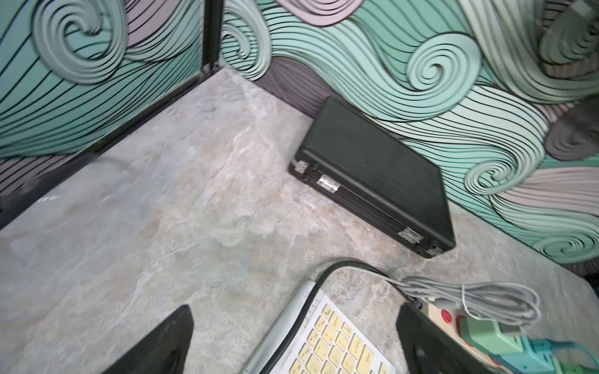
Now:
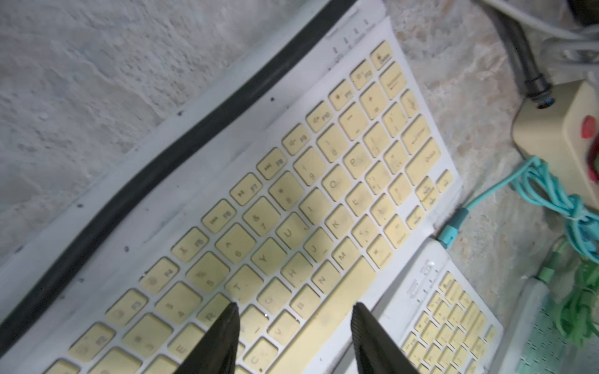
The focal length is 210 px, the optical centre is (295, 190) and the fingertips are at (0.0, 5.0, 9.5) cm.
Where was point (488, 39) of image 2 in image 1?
[376, 281]
